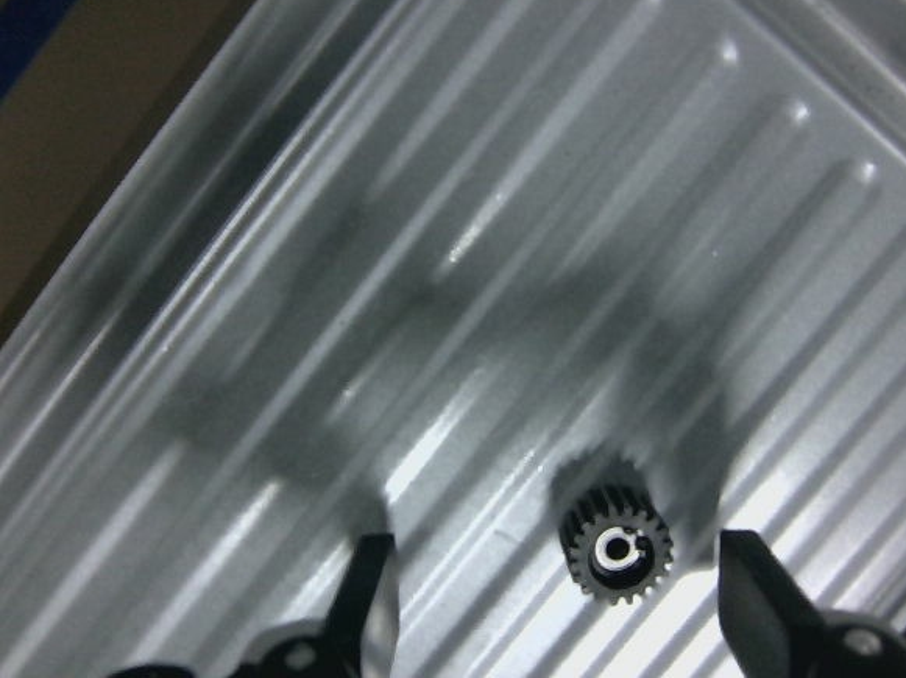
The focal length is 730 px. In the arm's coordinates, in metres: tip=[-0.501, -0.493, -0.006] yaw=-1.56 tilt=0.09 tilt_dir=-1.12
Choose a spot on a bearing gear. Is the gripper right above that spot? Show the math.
Bearing gear: pixel (615, 536)
Going straight down, the gripper lands at: (555, 564)
Offset right in the image ≈ 0.010 m
Offset up in the image ≈ 0.012 m
Image right, in the arm's axes = (cos(yaw), sin(yaw)) = (cos(-1.56), sin(-1.56)) = (0.011, -1.000)
Image up, in the arm's axes = (-sin(yaw), cos(yaw)) = (1.000, 0.011)
Move = offset right * image right + offset up * image up = 0.010 * (0.011, -1.000) + 0.012 * (1.000, 0.011) = (0.012, -0.010) m
New position = tip + move = (-0.501, -0.493) + (0.012, -0.010) = (-0.489, -0.503) m
Length of the move = sqrt(0.012^2 + (-0.010)^2) = 0.016 m
Lined up (within 0.02 m)? 0.016 < 0.02, so yes
